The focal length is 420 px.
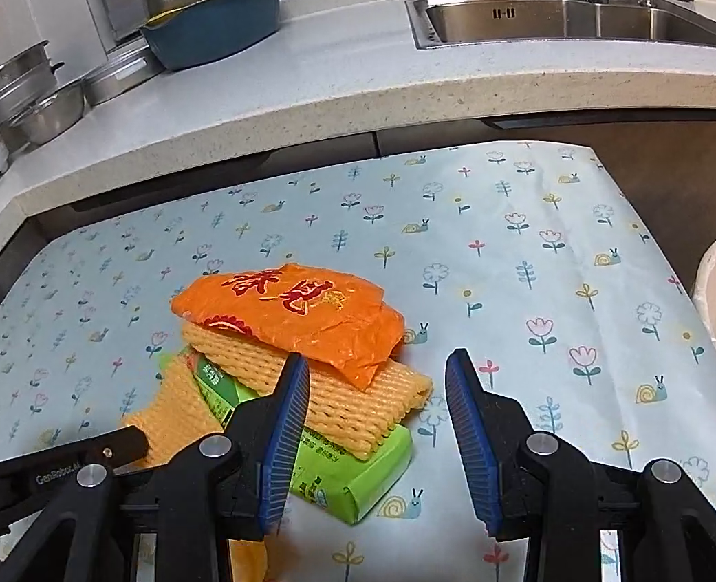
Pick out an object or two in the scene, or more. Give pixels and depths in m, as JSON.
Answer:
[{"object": "flowered tablecloth", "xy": [512, 238], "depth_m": 0.277}, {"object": "sink", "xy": [581, 18], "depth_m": 0.630}]

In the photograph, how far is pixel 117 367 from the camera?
27.8 centimetres

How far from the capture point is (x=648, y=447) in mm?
158

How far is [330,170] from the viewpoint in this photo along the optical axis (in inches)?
15.55

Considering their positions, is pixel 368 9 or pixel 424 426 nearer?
pixel 424 426

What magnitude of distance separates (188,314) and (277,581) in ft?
0.50

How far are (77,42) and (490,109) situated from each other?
3.512ft

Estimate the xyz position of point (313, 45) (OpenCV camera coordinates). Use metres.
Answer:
(-0.067, -0.350, 0.537)

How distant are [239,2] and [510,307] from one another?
25.41 inches

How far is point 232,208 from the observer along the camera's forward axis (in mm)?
391

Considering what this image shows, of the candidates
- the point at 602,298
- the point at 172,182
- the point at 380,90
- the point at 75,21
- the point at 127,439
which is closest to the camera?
the point at 127,439

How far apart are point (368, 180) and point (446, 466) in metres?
0.26

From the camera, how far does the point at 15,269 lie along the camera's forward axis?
450mm

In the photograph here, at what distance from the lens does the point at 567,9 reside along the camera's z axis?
2.082 ft

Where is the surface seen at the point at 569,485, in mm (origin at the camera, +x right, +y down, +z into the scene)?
(38, 37, 66)

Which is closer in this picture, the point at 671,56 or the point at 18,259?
the point at 671,56

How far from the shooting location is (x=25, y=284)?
418 mm

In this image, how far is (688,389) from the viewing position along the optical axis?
0.550 feet
